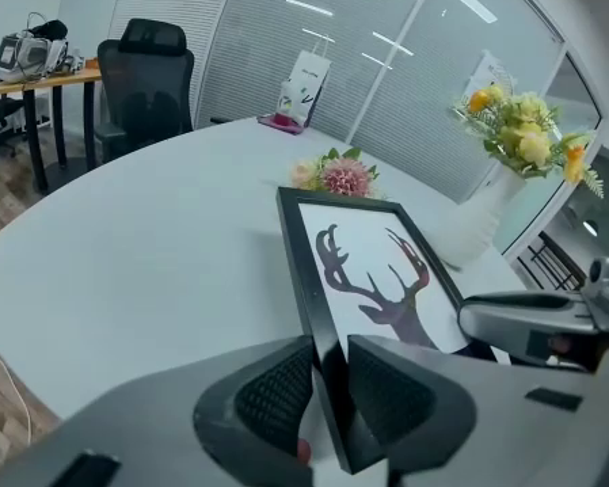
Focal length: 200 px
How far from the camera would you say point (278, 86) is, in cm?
107.9 centimeters
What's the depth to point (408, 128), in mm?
1071 millimeters
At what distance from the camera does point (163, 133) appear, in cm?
91.0 centimeters
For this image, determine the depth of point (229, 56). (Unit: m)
0.994 meters
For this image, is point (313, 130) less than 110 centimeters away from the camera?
yep
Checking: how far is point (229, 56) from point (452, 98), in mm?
1439 millimeters
